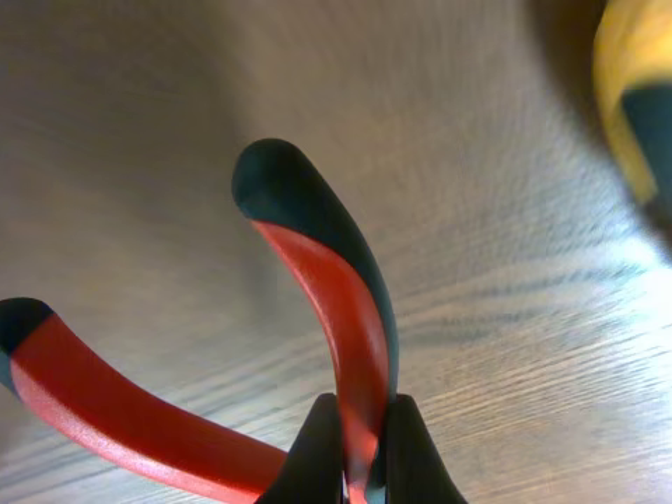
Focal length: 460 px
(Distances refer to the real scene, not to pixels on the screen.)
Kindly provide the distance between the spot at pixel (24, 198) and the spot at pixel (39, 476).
148 millimeters
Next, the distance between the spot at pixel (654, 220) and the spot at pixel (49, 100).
179 millimeters
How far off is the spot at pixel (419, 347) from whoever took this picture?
154 millimeters
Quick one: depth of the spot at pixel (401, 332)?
153 millimeters
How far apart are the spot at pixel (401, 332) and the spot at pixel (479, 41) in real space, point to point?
91 millimeters
